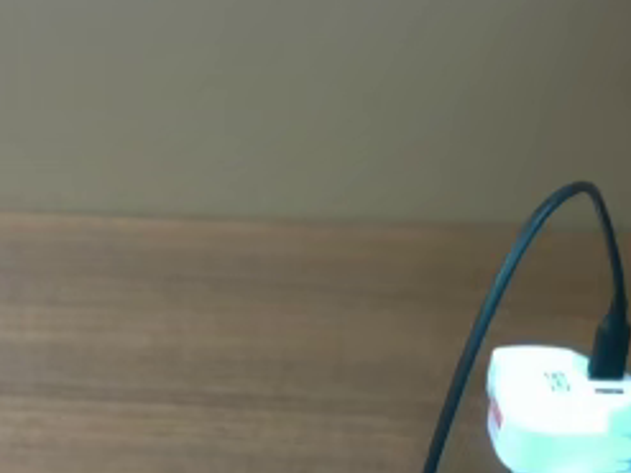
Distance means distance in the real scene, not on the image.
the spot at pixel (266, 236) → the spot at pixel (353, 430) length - 23 centimetres
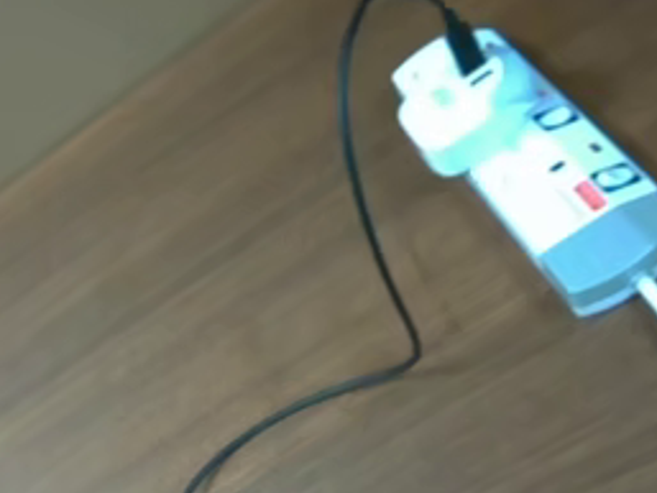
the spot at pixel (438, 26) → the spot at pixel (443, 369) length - 26 centimetres
